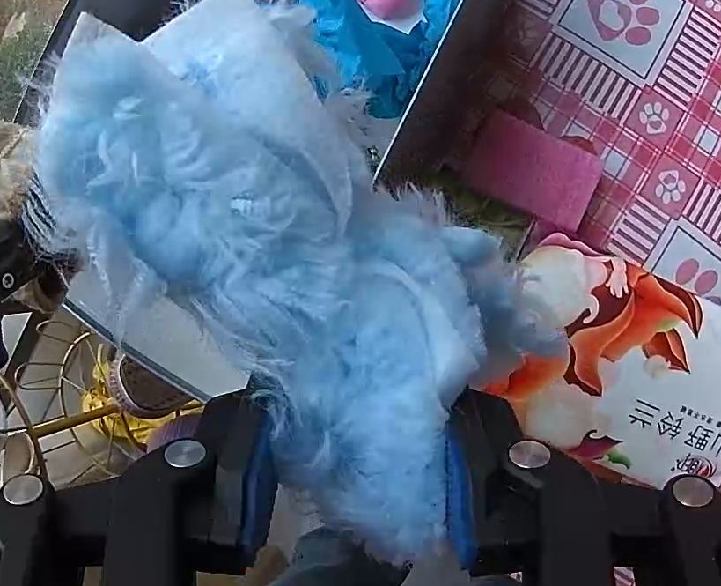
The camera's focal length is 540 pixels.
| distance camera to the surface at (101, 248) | 4 inches |
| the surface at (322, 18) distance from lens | 9 inches |
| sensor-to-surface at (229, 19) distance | 4 inches |
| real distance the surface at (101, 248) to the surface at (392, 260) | 2 inches |
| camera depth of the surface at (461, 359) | 4 inches |
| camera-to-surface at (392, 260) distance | 4 inches |
